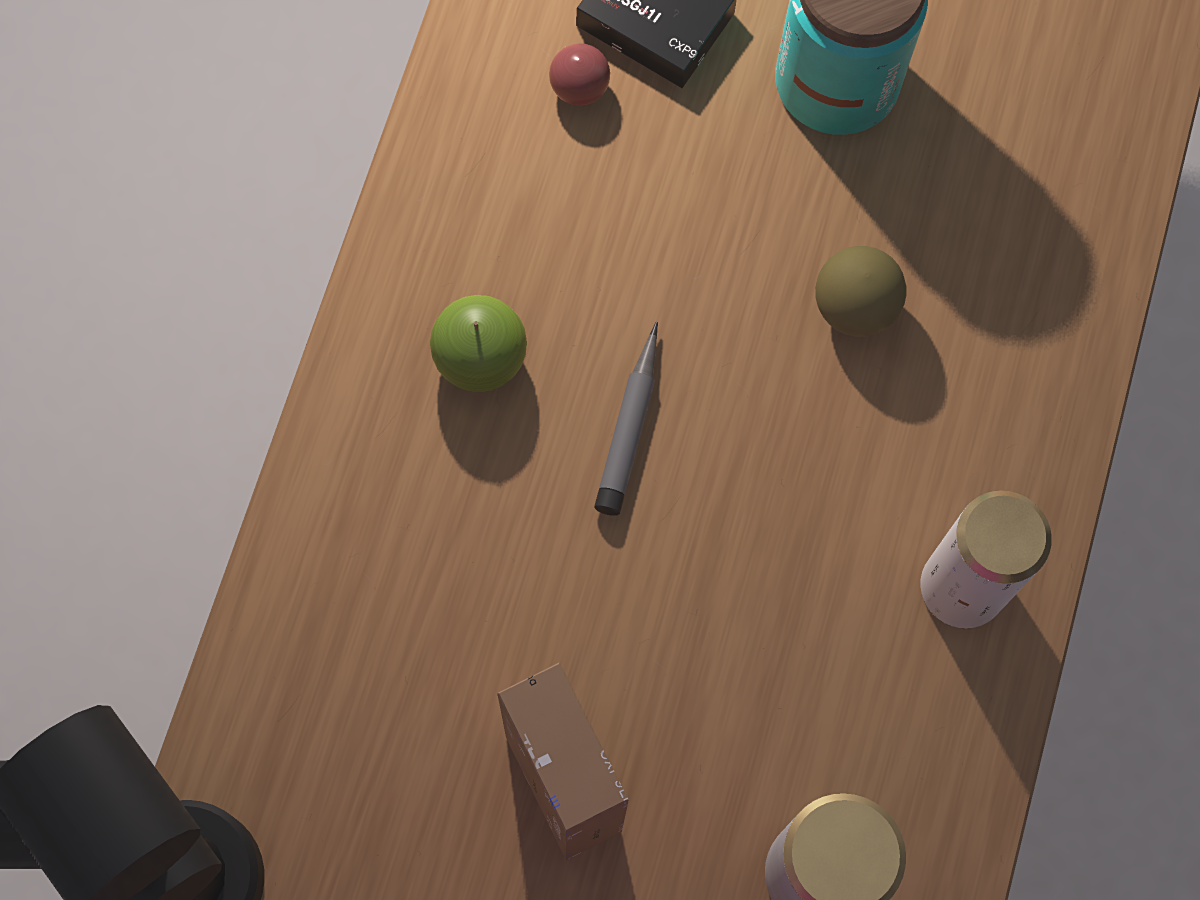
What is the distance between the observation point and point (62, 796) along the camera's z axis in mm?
922

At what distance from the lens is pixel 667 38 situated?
136.6 cm

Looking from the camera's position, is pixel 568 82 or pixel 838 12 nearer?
pixel 838 12

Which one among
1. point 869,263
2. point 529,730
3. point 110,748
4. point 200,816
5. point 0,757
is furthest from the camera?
point 0,757

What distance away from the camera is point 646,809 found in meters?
1.25

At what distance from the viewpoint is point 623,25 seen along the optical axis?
1369mm

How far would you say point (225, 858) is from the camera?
1.21m

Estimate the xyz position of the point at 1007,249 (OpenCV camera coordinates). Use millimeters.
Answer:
(263, -129, 1356)

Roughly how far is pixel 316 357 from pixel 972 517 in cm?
43.0

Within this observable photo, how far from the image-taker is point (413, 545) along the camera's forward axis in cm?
129.6

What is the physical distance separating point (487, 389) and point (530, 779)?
247 millimetres

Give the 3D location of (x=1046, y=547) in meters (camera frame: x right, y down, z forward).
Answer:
(0.247, 0.054, 1.164)

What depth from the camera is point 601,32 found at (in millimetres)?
1382

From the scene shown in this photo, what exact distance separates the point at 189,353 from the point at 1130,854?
3.336 ft

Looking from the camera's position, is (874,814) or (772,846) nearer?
(874,814)

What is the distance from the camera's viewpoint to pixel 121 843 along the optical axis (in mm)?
917

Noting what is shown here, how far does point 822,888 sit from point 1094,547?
38.61 inches
